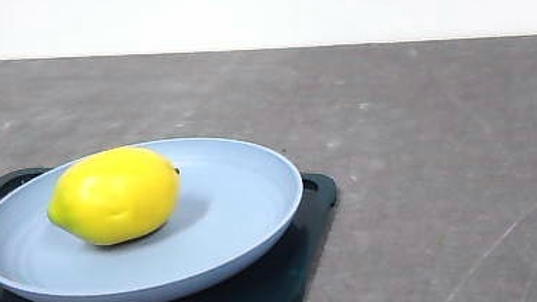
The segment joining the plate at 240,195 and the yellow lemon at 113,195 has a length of 94mm.
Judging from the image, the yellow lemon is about 78mm long.
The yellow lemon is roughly 52mm across.
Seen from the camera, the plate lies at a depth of 429mm.
